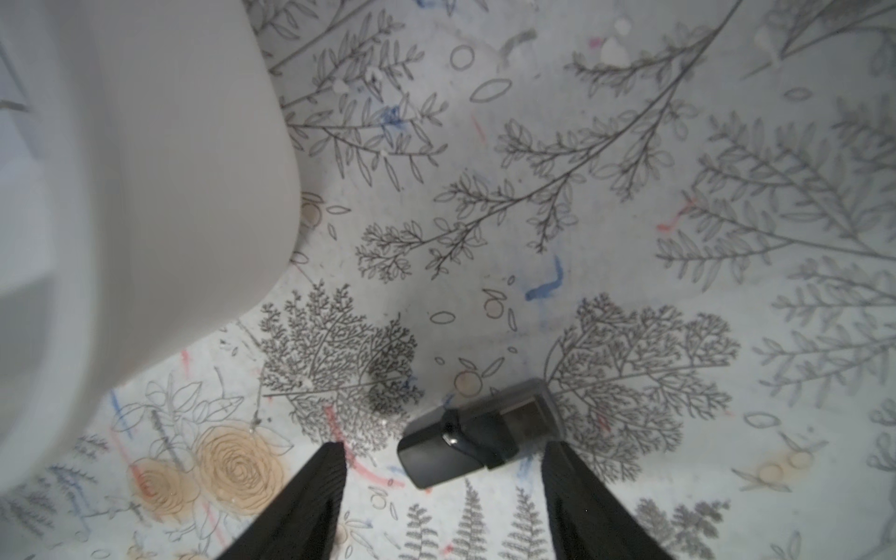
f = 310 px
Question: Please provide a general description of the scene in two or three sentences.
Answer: A small, dark, rounded rectangular object lies on a surface decorated with line drawings of leafy branches and scattered coloured marks. A large container with a rounded corner stands at the left, and part of the gripper is visible at the bottom edge.

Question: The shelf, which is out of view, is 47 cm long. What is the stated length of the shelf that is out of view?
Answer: 47 cm

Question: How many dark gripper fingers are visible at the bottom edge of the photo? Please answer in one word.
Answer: Two

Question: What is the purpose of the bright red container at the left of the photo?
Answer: The container is white, not red.

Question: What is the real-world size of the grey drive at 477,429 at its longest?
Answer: I'd say 5.4 centimetres.

